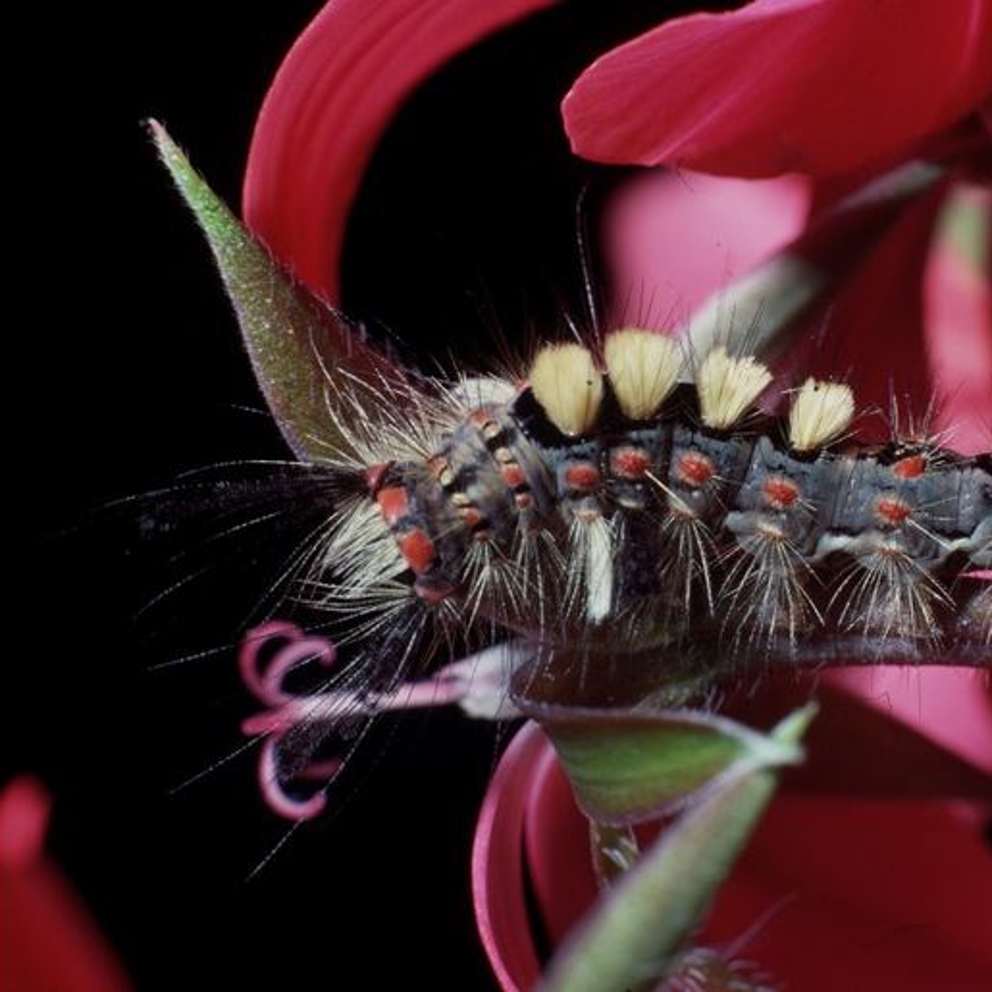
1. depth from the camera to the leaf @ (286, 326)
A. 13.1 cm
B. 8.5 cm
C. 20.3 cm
B
